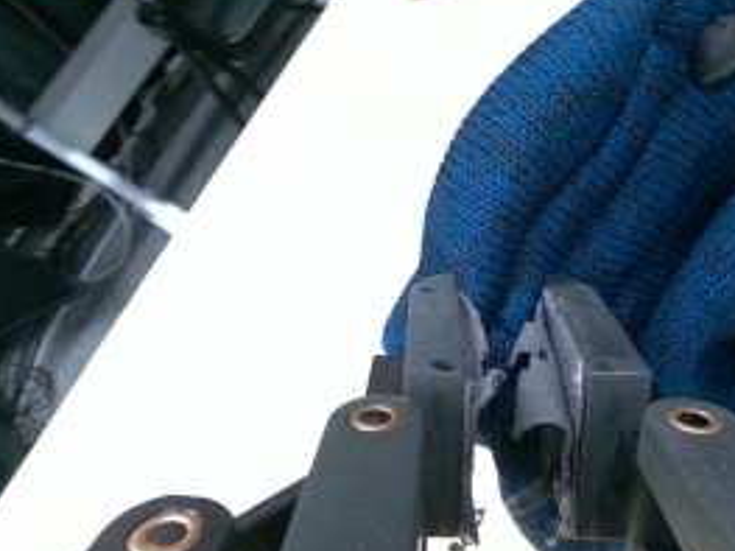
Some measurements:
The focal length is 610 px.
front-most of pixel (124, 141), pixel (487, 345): pixel (487, 345)
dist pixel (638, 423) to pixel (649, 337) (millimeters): 47
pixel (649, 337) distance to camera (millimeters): 115
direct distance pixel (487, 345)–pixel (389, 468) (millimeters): 49
